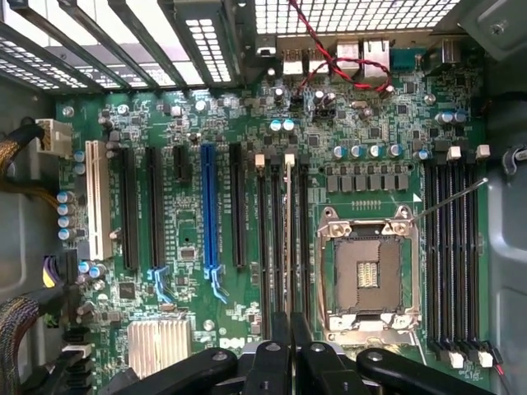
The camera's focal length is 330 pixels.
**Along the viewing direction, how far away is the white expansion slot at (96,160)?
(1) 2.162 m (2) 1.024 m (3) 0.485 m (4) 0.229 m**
4

